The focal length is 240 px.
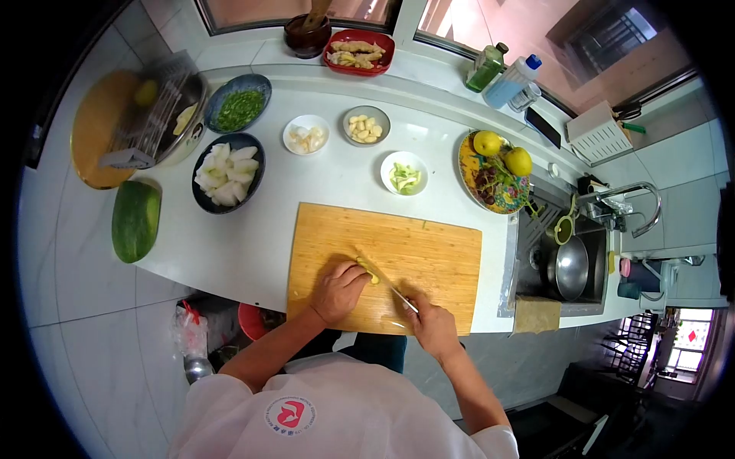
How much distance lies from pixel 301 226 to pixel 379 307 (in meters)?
0.25

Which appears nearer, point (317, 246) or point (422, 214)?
point (317, 246)

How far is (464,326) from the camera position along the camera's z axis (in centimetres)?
54.1

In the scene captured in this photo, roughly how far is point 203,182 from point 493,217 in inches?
28.79

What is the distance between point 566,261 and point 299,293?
117.6 cm

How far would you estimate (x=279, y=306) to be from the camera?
1.633 ft

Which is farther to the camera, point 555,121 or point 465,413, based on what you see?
point 555,121

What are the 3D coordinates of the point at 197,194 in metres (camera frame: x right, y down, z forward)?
(-0.428, -0.109, 0.427)

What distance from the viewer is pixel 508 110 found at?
0.53 m

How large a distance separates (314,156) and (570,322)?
1.04 meters

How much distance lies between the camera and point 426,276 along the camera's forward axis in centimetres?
53.6

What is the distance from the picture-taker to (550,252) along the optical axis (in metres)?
0.87

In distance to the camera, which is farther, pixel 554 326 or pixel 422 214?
pixel 554 326

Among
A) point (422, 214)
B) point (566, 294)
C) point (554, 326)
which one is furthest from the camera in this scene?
point (566, 294)

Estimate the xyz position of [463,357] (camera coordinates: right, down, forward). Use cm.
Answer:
(15.7, 21.5, 37.5)

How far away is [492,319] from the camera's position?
0.59 metres

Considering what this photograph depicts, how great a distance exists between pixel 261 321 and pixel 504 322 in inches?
48.15

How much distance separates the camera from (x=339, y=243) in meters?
0.51

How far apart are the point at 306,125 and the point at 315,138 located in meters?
0.05

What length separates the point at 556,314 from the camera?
0.64 meters

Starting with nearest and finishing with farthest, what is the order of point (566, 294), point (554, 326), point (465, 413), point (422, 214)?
point (465, 413) < point (422, 214) < point (554, 326) < point (566, 294)

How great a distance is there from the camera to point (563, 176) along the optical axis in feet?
2.20

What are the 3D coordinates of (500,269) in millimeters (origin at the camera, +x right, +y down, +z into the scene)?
(346, 82, 600)
